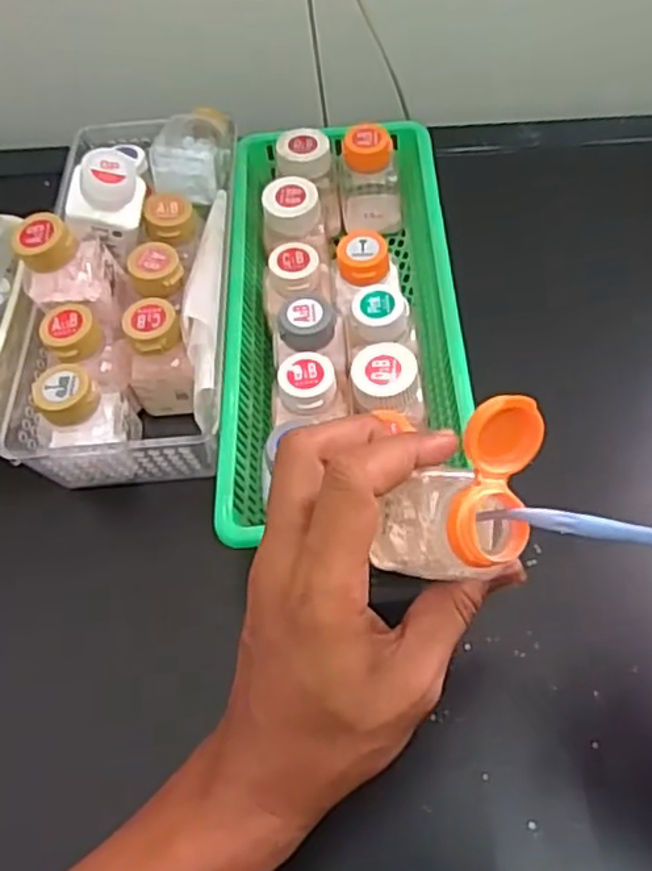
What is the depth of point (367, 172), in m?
0.496
